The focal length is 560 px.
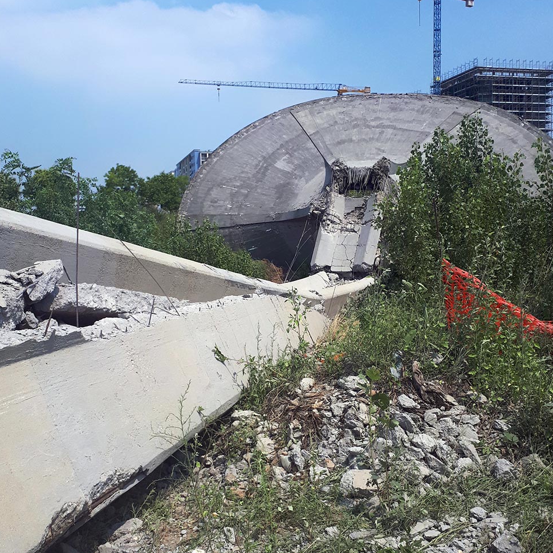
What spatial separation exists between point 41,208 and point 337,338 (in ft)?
20.7

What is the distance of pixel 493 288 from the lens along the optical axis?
20.1 feet

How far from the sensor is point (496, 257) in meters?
5.90

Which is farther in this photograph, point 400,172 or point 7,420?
point 400,172

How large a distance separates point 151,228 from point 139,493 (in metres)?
7.96

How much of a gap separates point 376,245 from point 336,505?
6.02 meters

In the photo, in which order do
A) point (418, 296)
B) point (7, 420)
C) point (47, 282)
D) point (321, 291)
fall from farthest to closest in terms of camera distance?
1. point (321, 291)
2. point (418, 296)
3. point (47, 282)
4. point (7, 420)

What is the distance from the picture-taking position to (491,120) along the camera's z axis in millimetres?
12162

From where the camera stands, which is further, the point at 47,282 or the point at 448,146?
the point at 448,146

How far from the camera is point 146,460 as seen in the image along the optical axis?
10.3 ft

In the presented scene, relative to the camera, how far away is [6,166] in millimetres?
10124

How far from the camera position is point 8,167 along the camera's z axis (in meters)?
10.1

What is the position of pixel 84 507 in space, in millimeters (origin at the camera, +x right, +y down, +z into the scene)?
(-937, 1129, 2743)

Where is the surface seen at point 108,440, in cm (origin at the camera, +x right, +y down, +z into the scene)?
(-90, 87, 299)

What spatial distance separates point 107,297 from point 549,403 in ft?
10.1

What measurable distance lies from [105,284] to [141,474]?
70.9 inches

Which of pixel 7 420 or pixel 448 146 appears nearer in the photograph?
pixel 7 420

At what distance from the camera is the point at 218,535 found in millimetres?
2973

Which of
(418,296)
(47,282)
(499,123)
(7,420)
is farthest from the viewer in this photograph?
(499,123)

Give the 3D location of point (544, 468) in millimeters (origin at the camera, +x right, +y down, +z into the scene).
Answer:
(1578, 1132, 3318)

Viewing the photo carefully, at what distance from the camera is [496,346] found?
4315mm

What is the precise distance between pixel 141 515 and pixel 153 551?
375 mm

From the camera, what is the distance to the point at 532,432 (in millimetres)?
3723
